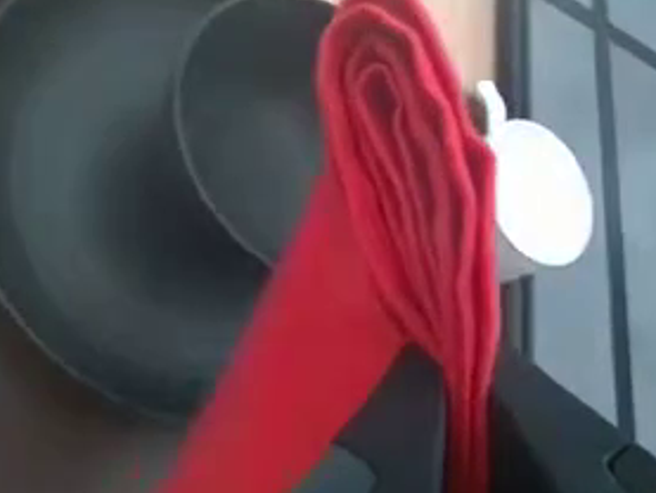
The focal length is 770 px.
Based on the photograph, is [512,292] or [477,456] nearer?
[477,456]

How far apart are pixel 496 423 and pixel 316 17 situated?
34.0 centimetres

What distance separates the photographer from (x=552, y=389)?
85 mm

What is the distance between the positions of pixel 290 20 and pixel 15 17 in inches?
5.02

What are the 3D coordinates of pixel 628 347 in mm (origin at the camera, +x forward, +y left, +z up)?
(1998, -806, -269)

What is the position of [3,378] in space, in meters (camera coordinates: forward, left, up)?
(0.345, 0.143, -0.058)

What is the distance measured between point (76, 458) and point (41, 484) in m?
0.018

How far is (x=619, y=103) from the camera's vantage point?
2.266m

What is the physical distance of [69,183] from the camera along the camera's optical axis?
37.6cm

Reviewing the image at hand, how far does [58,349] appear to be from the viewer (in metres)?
0.334

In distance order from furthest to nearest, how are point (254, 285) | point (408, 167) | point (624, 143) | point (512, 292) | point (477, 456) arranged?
point (624, 143) > point (512, 292) > point (254, 285) > point (408, 167) > point (477, 456)

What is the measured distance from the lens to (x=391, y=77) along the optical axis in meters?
0.104

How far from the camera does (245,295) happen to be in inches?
16.15

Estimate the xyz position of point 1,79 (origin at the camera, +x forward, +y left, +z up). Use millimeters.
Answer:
(360, 150, 77)

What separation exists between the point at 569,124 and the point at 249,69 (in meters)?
1.861

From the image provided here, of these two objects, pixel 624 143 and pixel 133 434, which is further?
pixel 624 143

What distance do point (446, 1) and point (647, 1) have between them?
226.7 cm

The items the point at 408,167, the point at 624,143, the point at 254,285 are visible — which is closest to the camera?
the point at 408,167

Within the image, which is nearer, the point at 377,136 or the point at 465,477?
the point at 465,477

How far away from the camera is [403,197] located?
0.102 m

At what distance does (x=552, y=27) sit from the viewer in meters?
2.171

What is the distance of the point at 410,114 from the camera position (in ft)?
0.334
